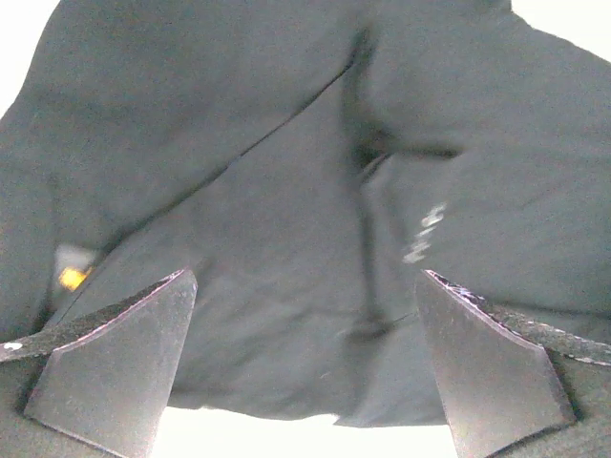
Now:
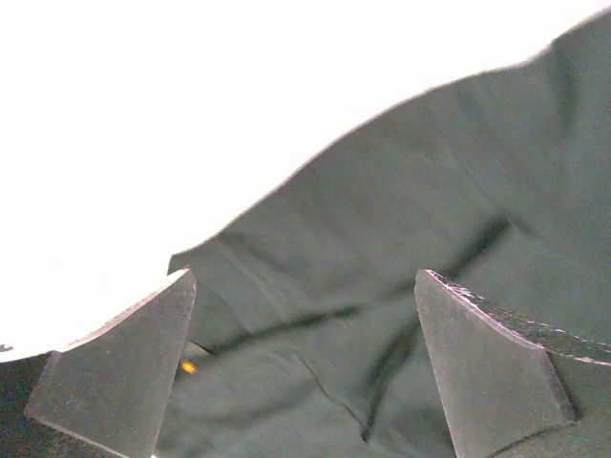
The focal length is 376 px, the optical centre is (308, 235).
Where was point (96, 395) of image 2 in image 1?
on the gripper
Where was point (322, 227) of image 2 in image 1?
[132, 67]
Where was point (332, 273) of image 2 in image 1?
[169, 119]
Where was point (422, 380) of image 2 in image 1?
[320, 212]
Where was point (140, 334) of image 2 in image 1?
on the gripper
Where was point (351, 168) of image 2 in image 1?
out of view
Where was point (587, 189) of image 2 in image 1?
out of view
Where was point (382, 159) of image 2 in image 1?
out of view
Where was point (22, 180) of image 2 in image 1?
out of view
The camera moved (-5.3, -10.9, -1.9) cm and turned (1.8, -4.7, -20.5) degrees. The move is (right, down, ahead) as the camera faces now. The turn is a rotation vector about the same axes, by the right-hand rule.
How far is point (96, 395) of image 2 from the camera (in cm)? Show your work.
In image 1: it moves with the camera, so can't triangulate
Depth: about 8.1 cm
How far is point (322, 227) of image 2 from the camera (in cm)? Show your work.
In image 1: (132, 67)
Lens distortion: small
Corrected for the turn = (132, 67) rotated by (-1.8, 4.7, 20.5) degrees = (234, 42)
Disparity in y = 42 - 227 = -185 px
Pixels from centre = 42 - 235 = -193 px
Depth = (focal length * move down - pixels from centre * move ahead) / disparity = (376 * (-10.9) - (-193) * (-1.9)) / (-185) = (-4098.4 - 366.7) / (-185) = -4465.1 / (-185) = 24.1 cm
